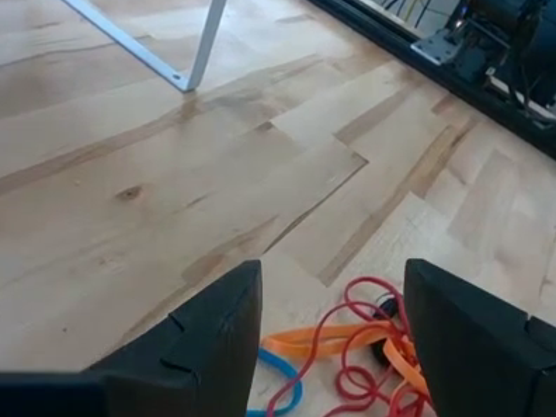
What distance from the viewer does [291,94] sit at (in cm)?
44.6

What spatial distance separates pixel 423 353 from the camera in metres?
0.094

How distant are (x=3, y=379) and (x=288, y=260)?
258mm

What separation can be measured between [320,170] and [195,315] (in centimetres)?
30.6

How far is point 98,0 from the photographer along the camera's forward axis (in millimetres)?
444

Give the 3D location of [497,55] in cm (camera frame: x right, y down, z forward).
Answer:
(29.4, -20.5, 58.8)

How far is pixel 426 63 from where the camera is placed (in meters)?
0.618

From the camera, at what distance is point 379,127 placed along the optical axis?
0.464 meters

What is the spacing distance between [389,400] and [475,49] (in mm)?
514

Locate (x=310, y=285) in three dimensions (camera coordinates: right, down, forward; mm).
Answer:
(21, 48, 282)

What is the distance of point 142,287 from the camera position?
242 mm

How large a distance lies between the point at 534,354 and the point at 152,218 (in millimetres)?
241

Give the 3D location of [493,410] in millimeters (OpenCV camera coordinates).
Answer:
(33, 31, 69)

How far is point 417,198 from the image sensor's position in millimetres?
394

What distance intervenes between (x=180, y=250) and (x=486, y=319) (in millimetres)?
214

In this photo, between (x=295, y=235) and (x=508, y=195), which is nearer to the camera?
(x=295, y=235)

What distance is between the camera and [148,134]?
1.080 feet

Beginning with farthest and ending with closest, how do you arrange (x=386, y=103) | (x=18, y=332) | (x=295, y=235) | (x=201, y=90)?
(x=386, y=103), (x=201, y=90), (x=295, y=235), (x=18, y=332)

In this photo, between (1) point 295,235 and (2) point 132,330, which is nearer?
(2) point 132,330

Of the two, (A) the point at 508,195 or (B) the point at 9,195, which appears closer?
(B) the point at 9,195

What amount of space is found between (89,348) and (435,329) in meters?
0.174

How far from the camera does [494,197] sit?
1.464ft

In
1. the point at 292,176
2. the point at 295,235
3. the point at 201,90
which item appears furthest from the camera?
the point at 201,90
